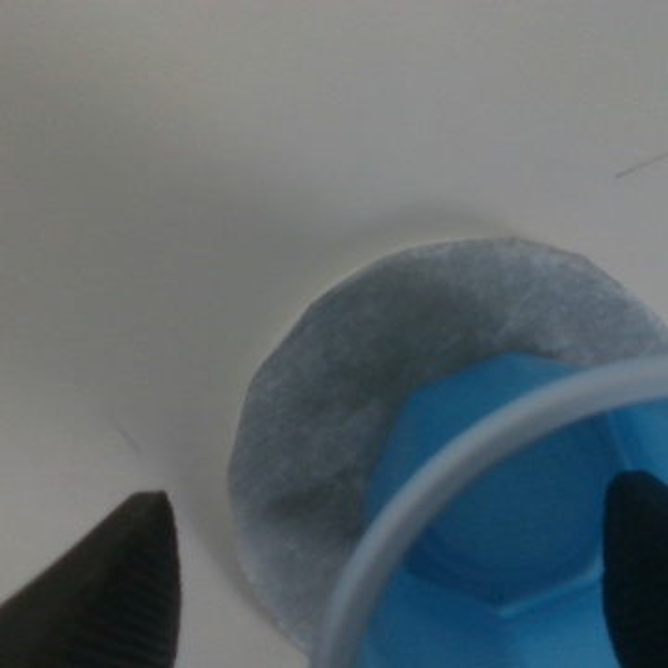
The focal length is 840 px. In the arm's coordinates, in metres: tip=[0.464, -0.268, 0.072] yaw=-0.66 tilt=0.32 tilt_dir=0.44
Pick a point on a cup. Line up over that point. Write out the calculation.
Cup: at (522, 487)
Going straight down, the gripper lands at: (369, 495)
Gap right in the picture: about 0.029 m
Gap up in the picture: about -0.002 m
Picture right, in the arm's axes = (cos(yaw), sin(yaw)) = (cos(-0.66), sin(-0.66)) = (0.790, -0.613)
Picture up, in the arm's axes = (-sin(yaw), cos(yaw)) = (0.613, 0.790)
Move = gap right * picture right + gap up * picture up = 0.029 * (0.790, -0.613) + (-0.002) * (0.613, 0.790) = (0.022, -0.019) m
Target = tip + move = (0.464, -0.268) + (0.022, -0.019) = (0.486, -0.287) m
Distance to move = sqrt(0.022^2 + (-0.019)^2) = 0.029 m
Lined up already (within 0.02 m)? 0.029 >= 0.02, so no
